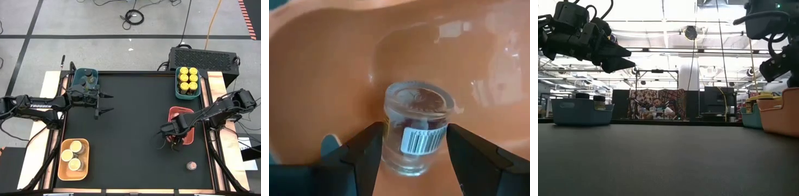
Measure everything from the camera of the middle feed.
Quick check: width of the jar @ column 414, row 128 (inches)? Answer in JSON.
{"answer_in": 1.3}
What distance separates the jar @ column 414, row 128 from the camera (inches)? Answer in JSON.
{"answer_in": 3.6}
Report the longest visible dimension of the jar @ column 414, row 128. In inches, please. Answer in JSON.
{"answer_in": 2.3}
